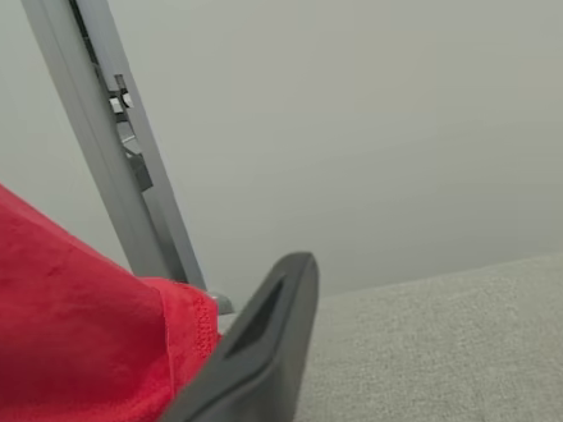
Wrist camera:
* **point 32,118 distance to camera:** 28.2 inches
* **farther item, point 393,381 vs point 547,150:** Point 547,150
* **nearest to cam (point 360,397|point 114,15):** Point 360,397
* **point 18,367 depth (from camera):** 9.3 inches
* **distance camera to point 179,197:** 29.2 inches
